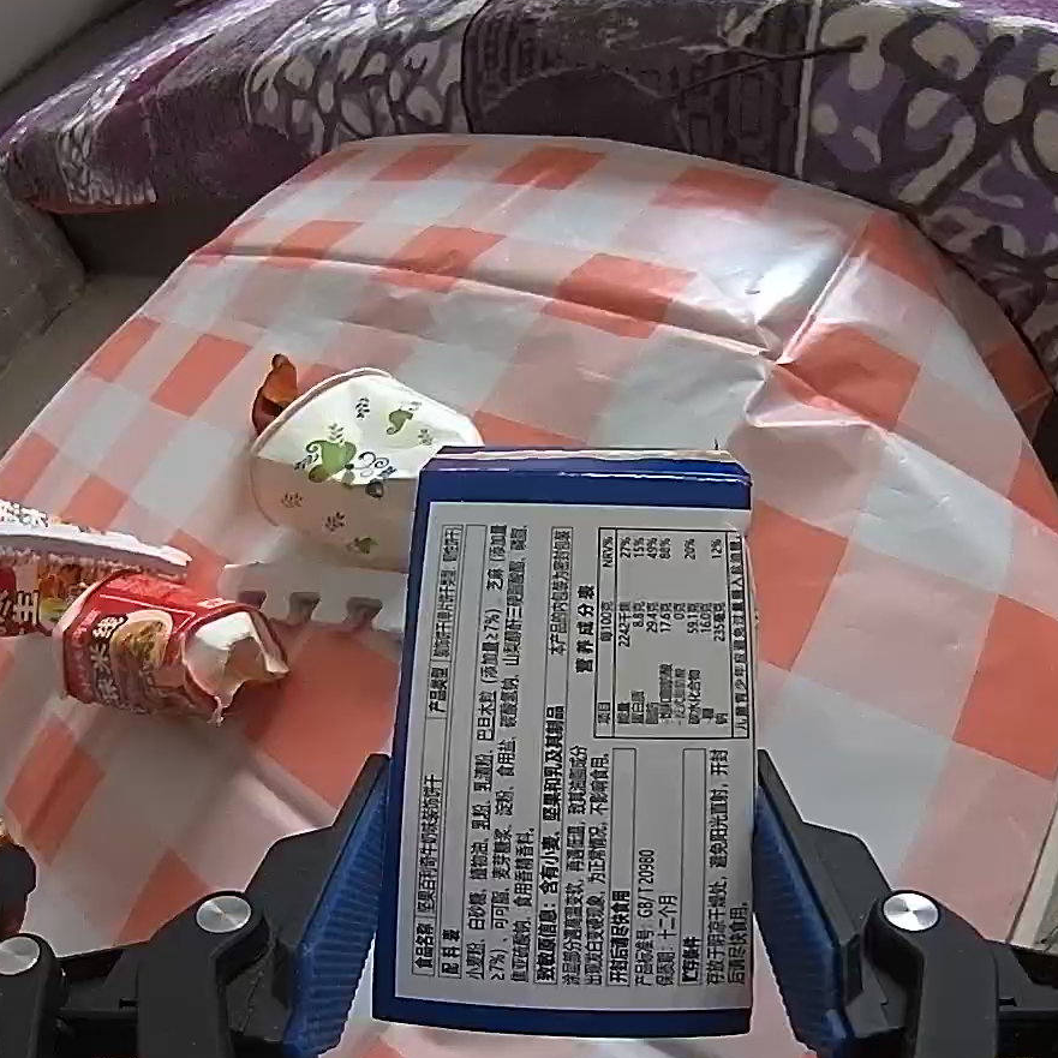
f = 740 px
I want to know how far the blue carton @ x=573, y=743 is from the camera. Use a full sentence.
In camera coordinates, the blue carton @ x=573, y=743 has a depth of 10.6 centimetres.
Set the gripper width for the blue carton @ x=573, y=743: how wide is it? Use a full sentence.
A gripper closing on the blue carton @ x=573, y=743 needs an opening of about 5.4 centimetres.
